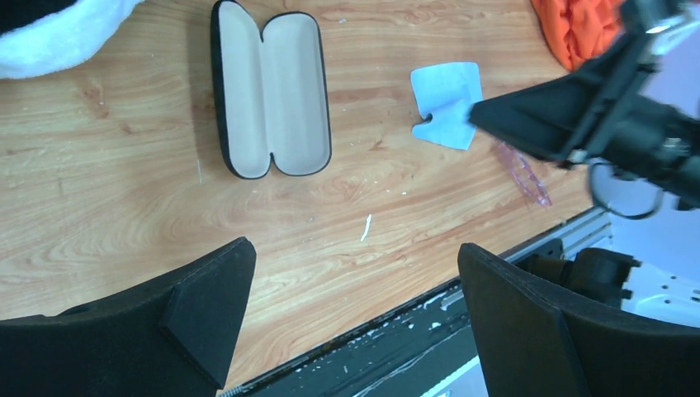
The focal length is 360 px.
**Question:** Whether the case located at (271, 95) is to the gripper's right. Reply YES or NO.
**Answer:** NO

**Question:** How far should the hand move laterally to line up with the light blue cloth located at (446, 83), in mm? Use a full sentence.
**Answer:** Relative to the jaws, the side-to-side position of the light blue cloth located at (446, 83) is 120 mm to the right.

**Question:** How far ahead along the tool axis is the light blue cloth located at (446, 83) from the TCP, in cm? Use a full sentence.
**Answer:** Counting only the direction the gripper points, the light blue cloth located at (446, 83) is ahead of the jaw tips by 37.2 cm.

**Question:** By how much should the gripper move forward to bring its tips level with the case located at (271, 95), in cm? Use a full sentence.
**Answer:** The approach depth from the fingertips to the case located at (271, 95) is about 23.4 cm.

